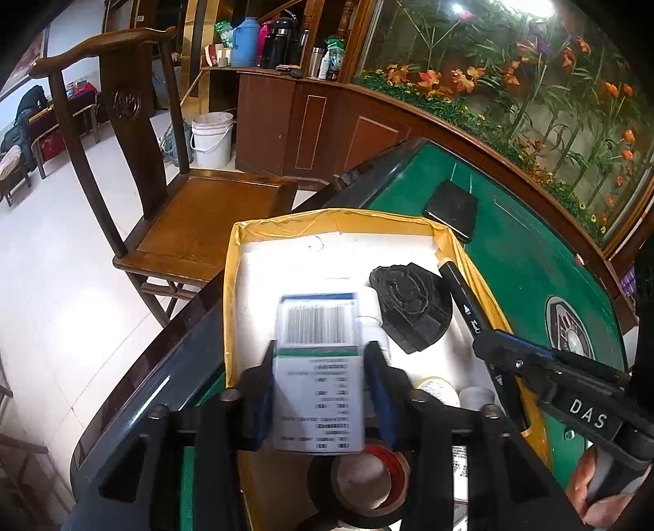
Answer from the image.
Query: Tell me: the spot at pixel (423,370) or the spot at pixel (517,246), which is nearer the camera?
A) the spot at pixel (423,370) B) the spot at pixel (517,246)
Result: A) the spot at pixel (423,370)
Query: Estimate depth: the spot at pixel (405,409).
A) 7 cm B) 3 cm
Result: A) 7 cm
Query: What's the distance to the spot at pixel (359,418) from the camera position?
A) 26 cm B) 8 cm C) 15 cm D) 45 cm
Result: B) 8 cm
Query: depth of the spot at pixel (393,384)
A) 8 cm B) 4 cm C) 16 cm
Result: A) 8 cm
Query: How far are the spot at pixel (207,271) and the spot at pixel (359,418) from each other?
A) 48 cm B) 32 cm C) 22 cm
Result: A) 48 cm
